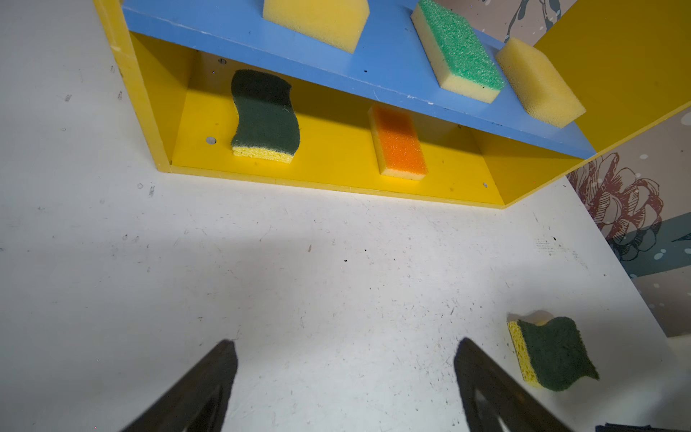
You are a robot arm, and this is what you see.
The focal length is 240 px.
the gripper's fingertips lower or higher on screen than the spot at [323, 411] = Higher.
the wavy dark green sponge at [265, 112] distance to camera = 28 cm.
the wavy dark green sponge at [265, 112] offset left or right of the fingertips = 9 cm left.
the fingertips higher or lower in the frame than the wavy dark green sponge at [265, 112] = Lower.
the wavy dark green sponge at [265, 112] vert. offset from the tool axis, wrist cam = 6 cm up.
